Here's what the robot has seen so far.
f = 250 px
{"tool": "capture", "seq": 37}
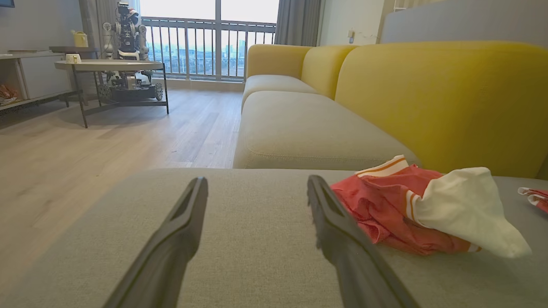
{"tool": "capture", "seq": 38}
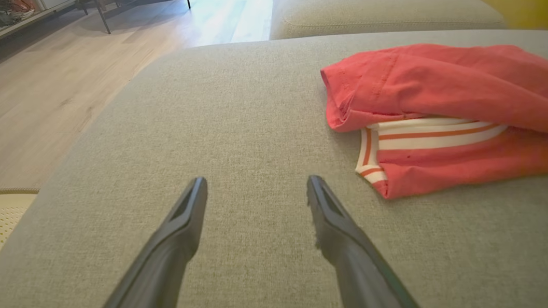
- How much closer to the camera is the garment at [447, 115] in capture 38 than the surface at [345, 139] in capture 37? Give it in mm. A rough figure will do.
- 619 mm
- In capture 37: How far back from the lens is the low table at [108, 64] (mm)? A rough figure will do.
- around 1754 mm
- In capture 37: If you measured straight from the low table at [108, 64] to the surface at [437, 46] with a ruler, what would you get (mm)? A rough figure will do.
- around 1979 mm
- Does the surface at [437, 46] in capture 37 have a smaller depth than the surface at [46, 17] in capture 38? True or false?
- true
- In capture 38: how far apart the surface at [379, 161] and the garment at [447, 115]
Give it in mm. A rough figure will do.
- around 60 mm
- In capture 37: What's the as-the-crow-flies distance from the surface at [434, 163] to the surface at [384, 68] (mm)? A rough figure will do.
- around 529 mm
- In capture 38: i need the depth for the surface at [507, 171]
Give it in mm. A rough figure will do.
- around 186 mm
